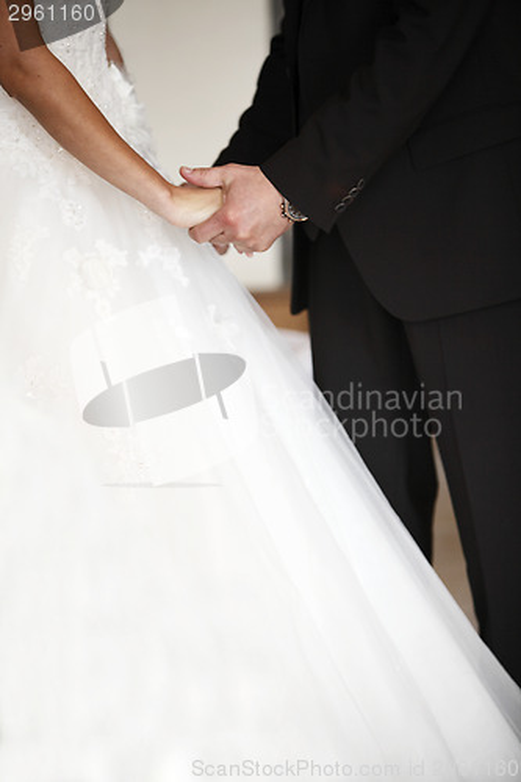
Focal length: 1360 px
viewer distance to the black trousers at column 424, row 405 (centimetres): 193.3
